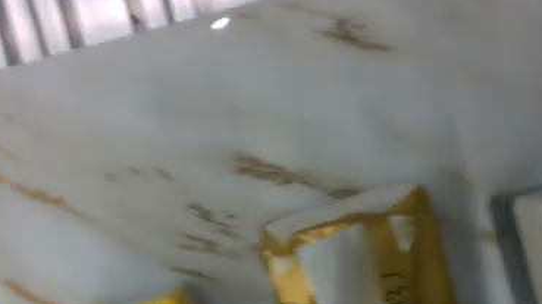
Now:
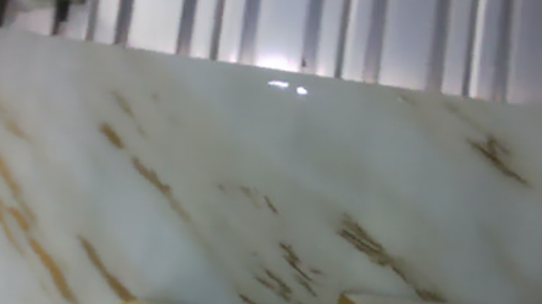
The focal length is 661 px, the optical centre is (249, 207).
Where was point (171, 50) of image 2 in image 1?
[2, 64]
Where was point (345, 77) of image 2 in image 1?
[179, 18]
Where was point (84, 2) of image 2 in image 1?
out of view
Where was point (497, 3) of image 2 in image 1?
out of view
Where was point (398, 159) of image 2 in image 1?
[262, 77]
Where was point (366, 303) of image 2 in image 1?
[281, 229]
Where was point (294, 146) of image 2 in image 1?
[160, 107]
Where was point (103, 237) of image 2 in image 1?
[23, 269]
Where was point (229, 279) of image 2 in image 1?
[156, 257]
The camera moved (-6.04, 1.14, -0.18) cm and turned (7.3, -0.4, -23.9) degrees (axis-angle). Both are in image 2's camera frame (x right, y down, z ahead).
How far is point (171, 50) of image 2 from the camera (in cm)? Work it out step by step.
In image 1: (2, 64)
Lens distortion: small
With the camera's turn undone = (2, 64) rotated by (-7.3, 0.4, 23.9) degrees = (74, 65)
Disparity in x = 74 - 171 = -97 px
Pixels from centre = 74 - 249 = -175 px
Depth = (focal length * move right - pixels from centre * move ahead) / disparity = (661 * (-6.04) - (-175) * (-0.18)) / (-97) = (-3992.44 - 31.5) / (-97) = -4023.94 / (-97) = 41.5 cm
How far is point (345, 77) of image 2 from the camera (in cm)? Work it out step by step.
In image 1: (179, 18)
Lens distortion: small
With the camera's turn undone = (179, 18) rotated by (-7.3, 0.4, 23.9) degrees = (249, 93)
Disparity in x = 249 - 345 = -96 px
Pixels from centre = 249 - 249 = 0 px
Depth = (focal length * move right - pixels from centre * move ahead) / disparity = (661 * (-6.04) - 0 * (-0.18)) / (-96) = (-3992.44 - 0) / (-96) = -3992.44 / (-96) = 41.6 cm
